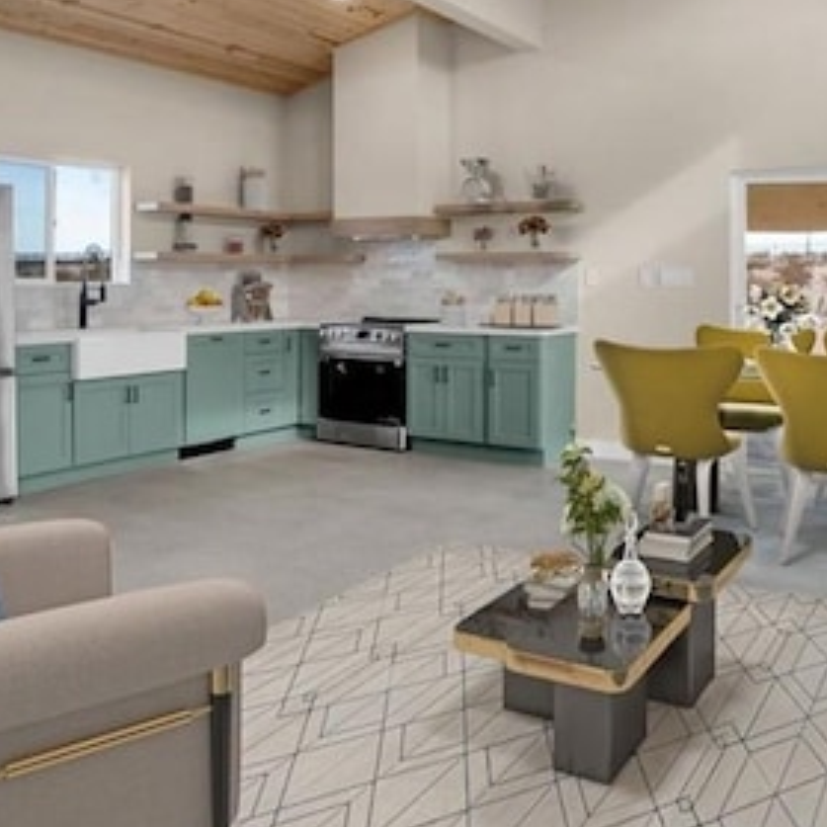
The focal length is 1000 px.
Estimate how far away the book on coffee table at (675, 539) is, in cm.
293.8
